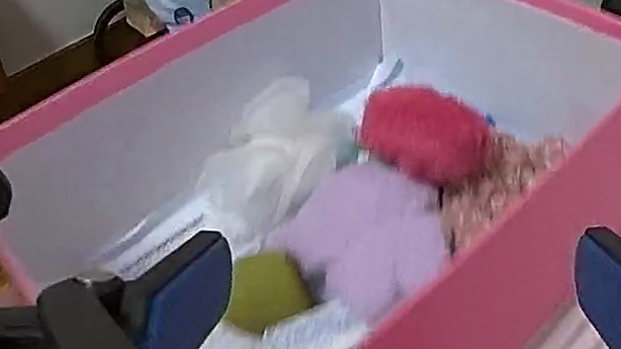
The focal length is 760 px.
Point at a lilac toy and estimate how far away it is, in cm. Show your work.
Location: (365, 234)
Edges: (320, 288), (423, 183)
Apparent size = sqrt((423 - 320)**2 + (288 - 183)**2) = 147 px
Real size ~ 6.8 cm
Depth = focal length * real size / apparent size = 760 * 6.8 / 147 = 35.2 cm
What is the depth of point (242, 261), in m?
0.348
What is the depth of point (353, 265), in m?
0.321
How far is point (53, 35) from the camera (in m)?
1.646
